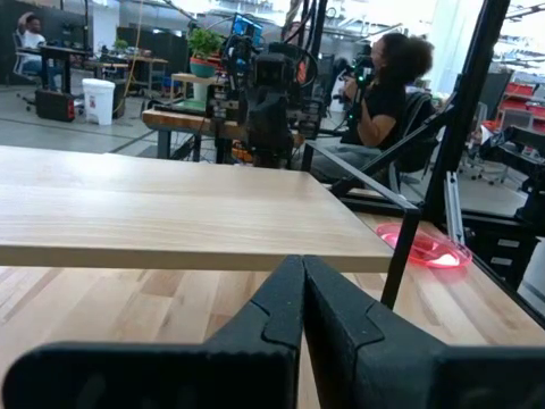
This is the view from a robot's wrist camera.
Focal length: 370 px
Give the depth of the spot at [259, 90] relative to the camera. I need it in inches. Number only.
22.4

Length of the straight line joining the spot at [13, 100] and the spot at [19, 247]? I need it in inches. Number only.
247.6

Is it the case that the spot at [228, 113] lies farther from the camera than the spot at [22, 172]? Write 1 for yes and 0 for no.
1

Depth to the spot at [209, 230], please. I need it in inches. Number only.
9.2

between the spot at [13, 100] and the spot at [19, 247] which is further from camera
spot at [13, 100]

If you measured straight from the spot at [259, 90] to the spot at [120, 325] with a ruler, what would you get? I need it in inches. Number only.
15.2

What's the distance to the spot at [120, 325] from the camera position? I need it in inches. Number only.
13.9

